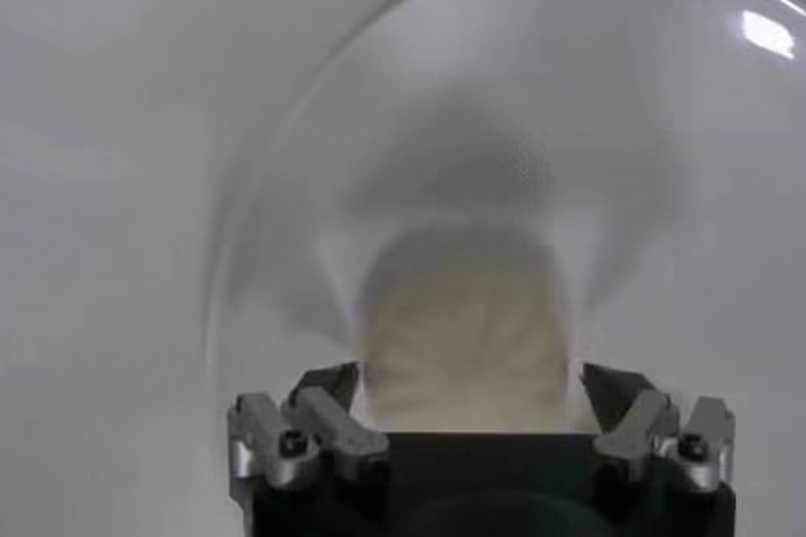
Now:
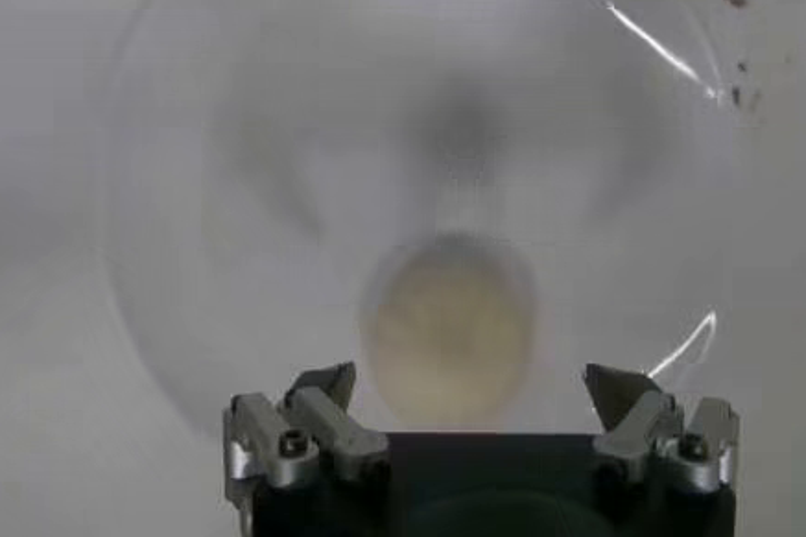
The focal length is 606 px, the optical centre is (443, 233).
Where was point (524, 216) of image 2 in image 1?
[697, 347]
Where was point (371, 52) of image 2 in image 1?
[522, 167]
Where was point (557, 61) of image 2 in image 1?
[733, 163]
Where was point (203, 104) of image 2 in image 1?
[331, 241]
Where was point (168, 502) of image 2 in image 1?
out of view
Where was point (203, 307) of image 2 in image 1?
hidden
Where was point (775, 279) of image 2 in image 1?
out of view
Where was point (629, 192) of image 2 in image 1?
out of view
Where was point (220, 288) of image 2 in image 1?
hidden
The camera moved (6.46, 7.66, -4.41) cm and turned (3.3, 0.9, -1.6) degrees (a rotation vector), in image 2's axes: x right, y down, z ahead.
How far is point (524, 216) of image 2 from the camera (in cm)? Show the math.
In image 1: (697, 347)
Lens distortion: small
With the camera's turn undone = (697, 347) rotated by (-3.3, -0.9, 1.6) degrees = (685, 390)
Parallax in y = 390 − 216 = 174 px
Pixels from centre = 390 − 233 = 157 px
Depth = (focal length × move down − pixels from centre × move ahead) ÷ parallax = (606 × 7.66 − 157 × (-4.41)) ÷ 174 = (4641.96 − (-692.37)) ÷ 174 = 5334.33 ÷ 174 = 30.7 cm
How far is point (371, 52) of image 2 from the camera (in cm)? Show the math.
In image 1: (522, 167)
Lens distortion: small
With the camera's turn undone = (522, 167) rotated by (-3.3, -0.9, 1.6) degrees = (513, 204)
Parallax in y = 204 − 52 = 152 px
Pixels from centre = 204 − 233 = -29 px
Depth = (focal length × move down − pixels from centre × move ahead) ÷ parallax = (606 × 7.66 − (-29) × (-4.41)) ÷ 152 = (4641.96 − 127.89) ÷ 152 = 4514.07 ÷ 152 = 29.7 cm
